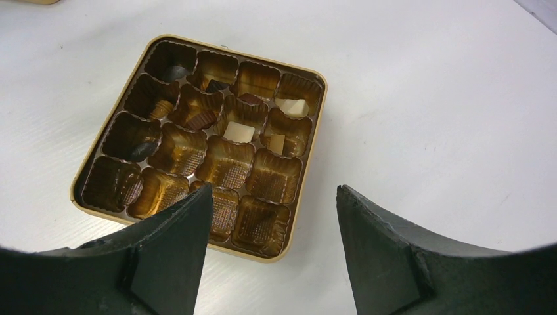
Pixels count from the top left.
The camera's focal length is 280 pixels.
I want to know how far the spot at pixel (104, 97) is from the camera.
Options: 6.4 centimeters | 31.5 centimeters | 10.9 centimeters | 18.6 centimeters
31.5 centimeters
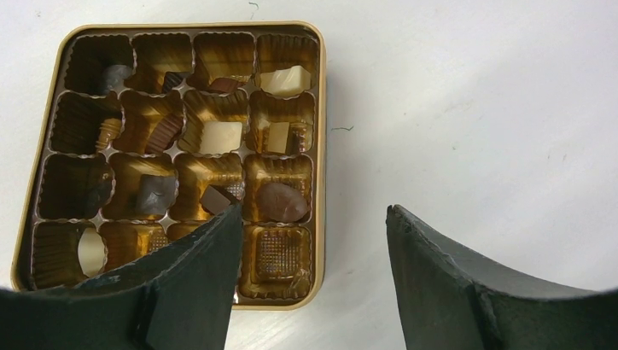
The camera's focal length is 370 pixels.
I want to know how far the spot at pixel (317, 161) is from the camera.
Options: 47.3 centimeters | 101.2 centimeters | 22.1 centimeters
22.1 centimeters
